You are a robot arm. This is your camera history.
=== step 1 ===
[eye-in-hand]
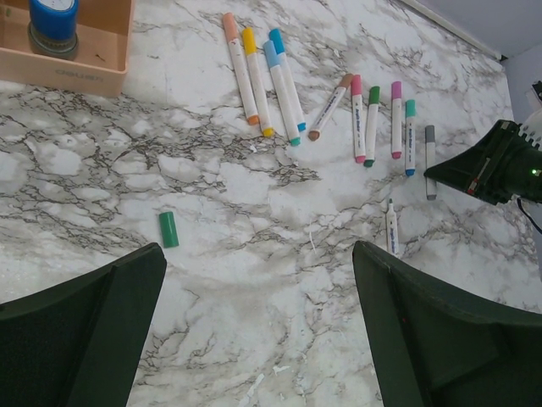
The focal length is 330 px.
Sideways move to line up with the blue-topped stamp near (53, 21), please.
Left by 138 mm.
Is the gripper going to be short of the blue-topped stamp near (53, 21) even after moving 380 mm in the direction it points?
Nope.
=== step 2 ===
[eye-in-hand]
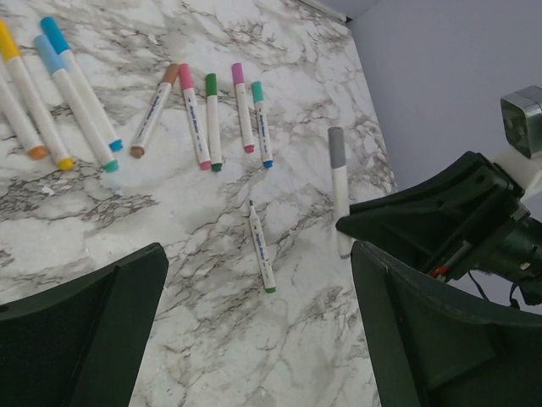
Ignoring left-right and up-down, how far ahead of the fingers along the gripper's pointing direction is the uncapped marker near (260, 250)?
132 mm.
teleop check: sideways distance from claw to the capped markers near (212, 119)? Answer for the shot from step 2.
Left by 62 mm.
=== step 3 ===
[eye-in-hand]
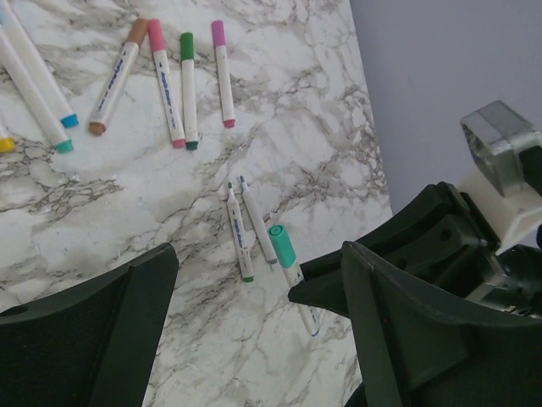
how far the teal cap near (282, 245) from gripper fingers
67 mm.
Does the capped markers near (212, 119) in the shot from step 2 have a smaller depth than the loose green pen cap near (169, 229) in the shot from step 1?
Nope.
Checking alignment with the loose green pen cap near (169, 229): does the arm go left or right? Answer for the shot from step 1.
Left.
